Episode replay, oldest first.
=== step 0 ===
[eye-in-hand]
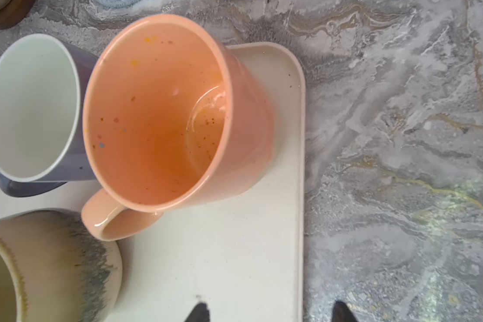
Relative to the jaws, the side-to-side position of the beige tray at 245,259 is 0.015 m left.
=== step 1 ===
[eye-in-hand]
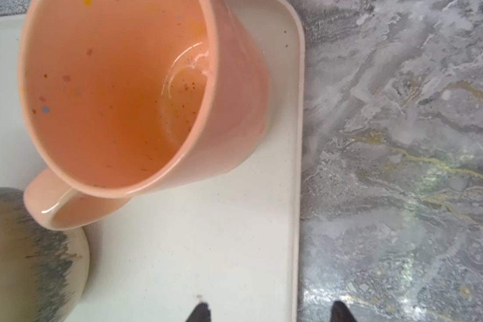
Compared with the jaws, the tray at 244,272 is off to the left.
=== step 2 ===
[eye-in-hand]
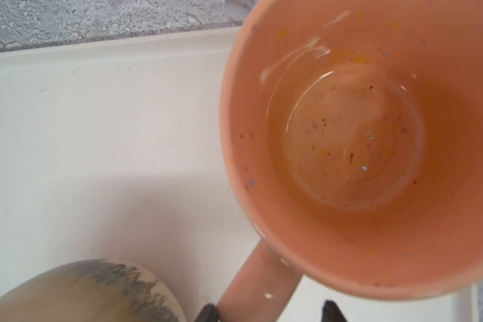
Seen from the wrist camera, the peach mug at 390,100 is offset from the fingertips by 0.067 m right.
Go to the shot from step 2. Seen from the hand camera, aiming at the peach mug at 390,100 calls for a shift up.
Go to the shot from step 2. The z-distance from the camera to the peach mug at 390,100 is 0.155 m.
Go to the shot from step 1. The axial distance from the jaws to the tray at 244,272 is 0.077 m.
